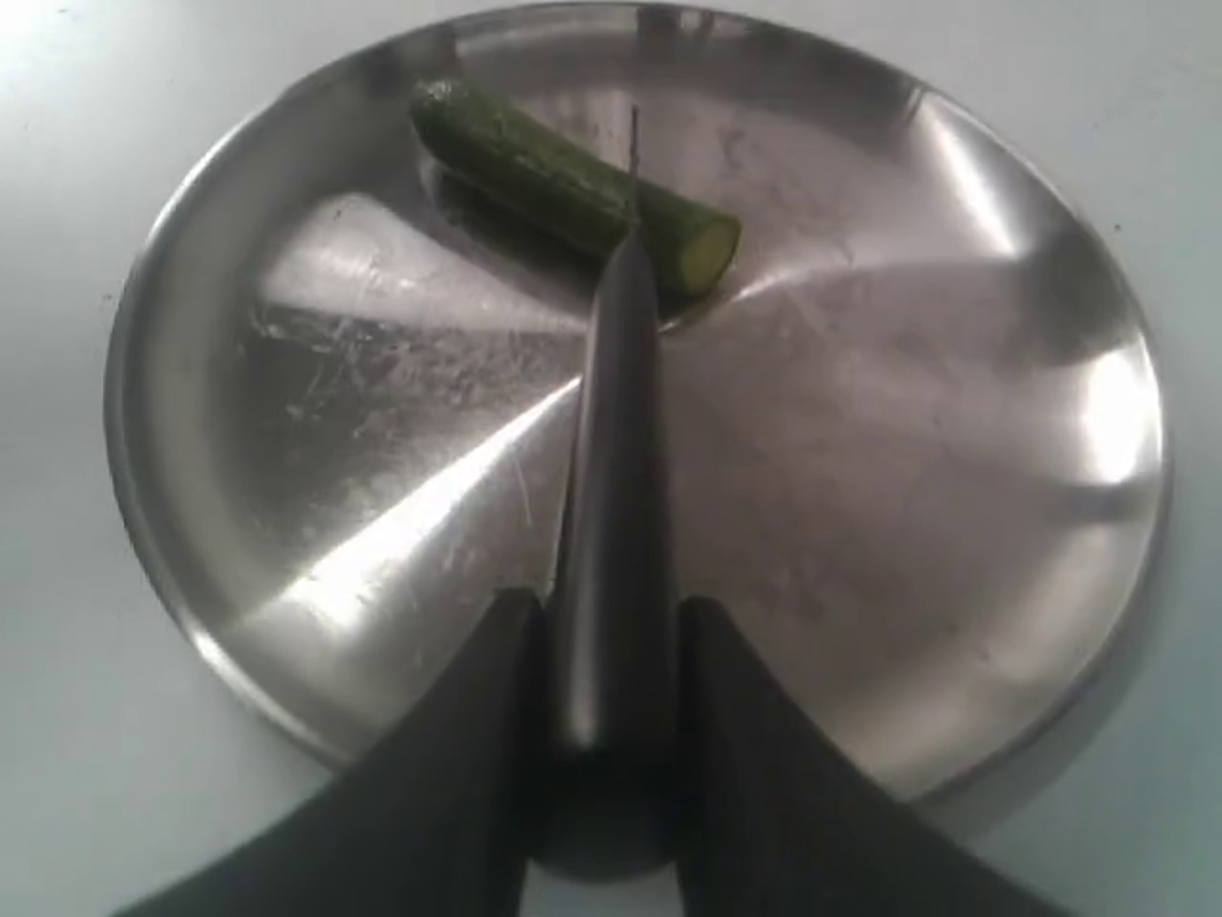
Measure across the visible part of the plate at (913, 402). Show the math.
True size: about 26.7 cm
Edges: (110, 360), (1162, 424)
Size in the image = sqrt((1162 - 110)^2 + (424 - 360)^2) = 1054 px
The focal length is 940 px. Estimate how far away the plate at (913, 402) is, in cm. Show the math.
Distance = focal length * true size / size in the image = 940 * 26.7 / 1054 = 23.8 cm
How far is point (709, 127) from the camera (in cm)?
30.1
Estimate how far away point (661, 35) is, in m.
0.312
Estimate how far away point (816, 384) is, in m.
0.248
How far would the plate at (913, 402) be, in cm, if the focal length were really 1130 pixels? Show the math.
Distance = focal length * true size / size in the image = 1130 * 26.7 / 1054 = 28.6 cm
